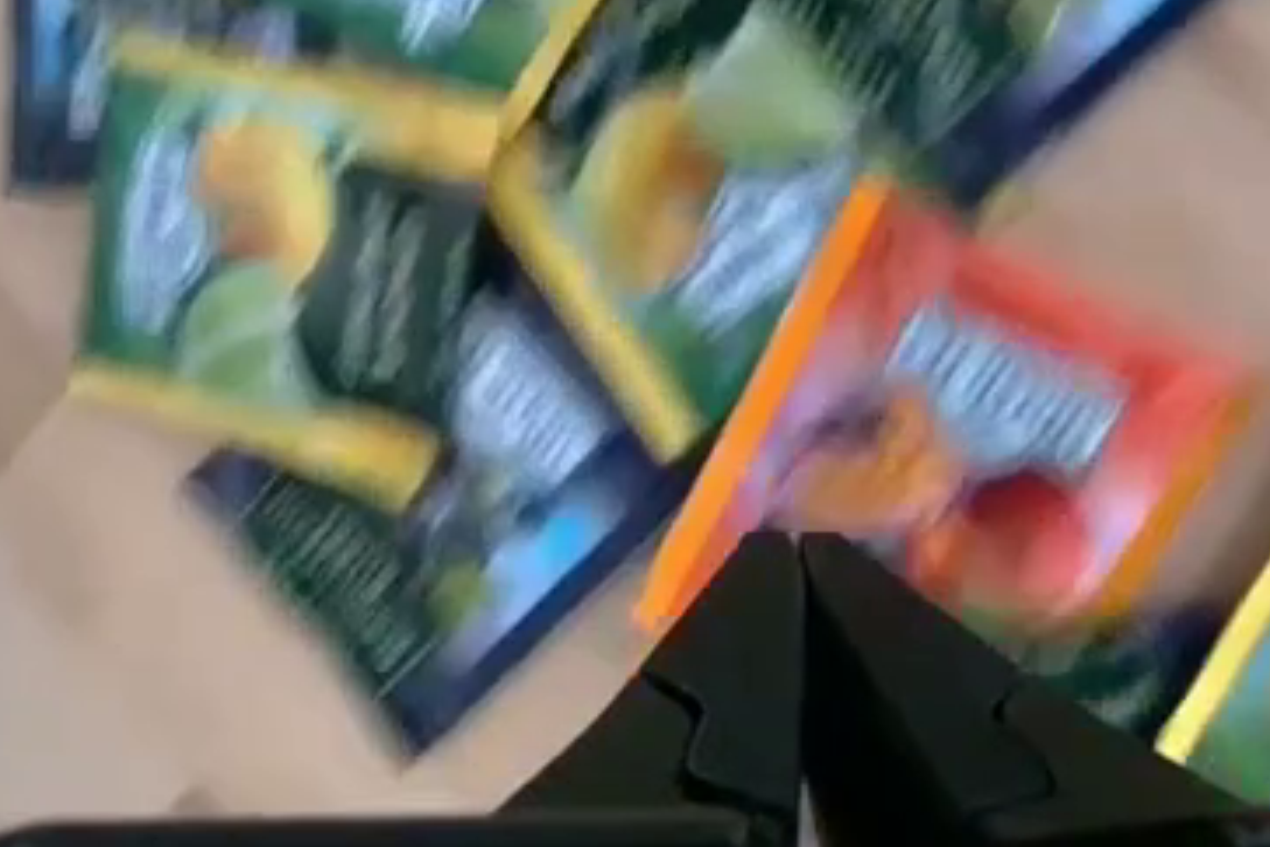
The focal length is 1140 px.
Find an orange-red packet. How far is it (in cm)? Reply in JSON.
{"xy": [981, 428], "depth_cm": 16.7}
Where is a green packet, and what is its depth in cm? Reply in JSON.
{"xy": [281, 201], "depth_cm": 18.8}
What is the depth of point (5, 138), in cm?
21.5
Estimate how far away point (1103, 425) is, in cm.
16.4
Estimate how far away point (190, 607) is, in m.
0.207
